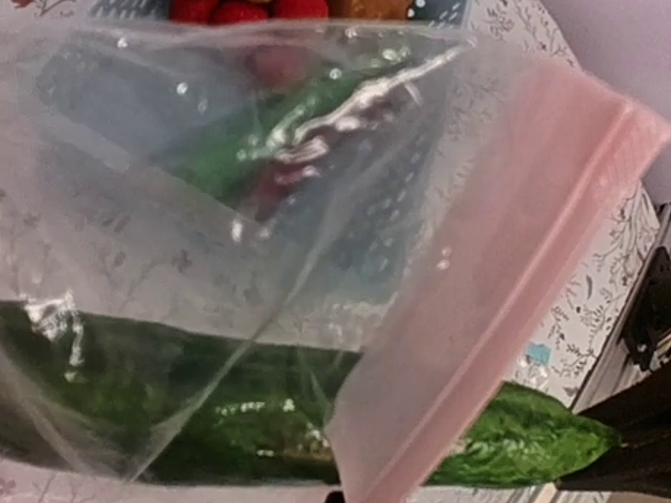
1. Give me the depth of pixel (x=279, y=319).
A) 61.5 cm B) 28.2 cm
B
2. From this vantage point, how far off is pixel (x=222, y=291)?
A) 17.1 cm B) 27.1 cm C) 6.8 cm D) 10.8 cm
B
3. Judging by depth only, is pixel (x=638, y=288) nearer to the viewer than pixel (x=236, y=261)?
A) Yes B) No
B
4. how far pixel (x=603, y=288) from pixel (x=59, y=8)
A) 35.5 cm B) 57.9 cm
B
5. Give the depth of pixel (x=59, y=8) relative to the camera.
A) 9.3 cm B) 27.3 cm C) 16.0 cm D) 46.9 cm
B
